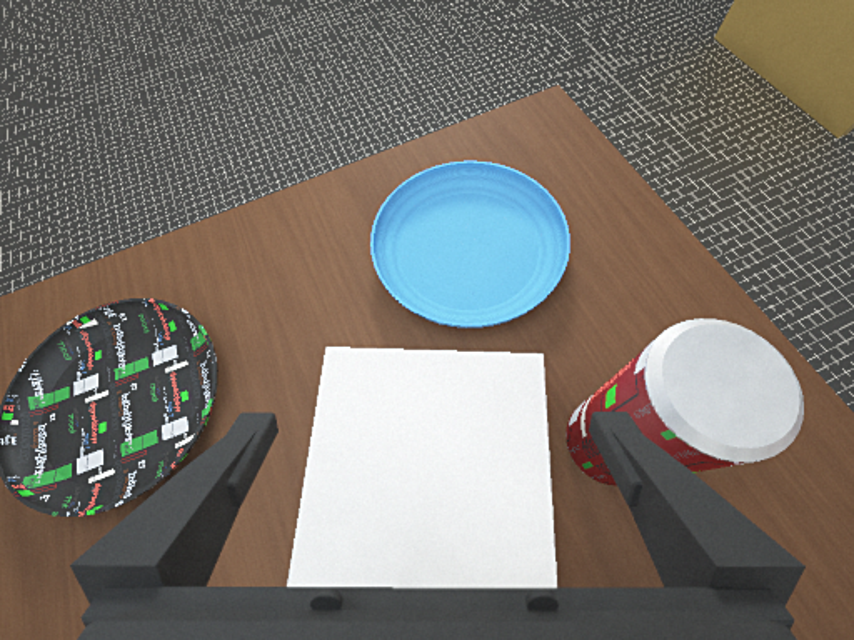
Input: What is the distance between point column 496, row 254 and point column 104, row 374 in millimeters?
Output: 302
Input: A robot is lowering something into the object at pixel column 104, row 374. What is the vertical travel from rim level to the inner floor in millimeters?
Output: 14
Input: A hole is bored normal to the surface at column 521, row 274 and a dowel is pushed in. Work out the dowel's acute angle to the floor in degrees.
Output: 89
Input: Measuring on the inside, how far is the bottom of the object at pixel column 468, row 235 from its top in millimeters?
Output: 16
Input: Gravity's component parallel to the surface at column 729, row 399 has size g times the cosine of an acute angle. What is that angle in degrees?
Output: 90
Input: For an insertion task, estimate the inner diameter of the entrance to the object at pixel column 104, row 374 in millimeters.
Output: 143
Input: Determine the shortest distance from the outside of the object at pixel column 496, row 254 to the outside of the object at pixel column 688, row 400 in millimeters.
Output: 69
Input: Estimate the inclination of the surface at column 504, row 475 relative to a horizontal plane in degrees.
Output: 0
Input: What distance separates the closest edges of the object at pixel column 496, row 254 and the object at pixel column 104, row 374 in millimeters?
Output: 125
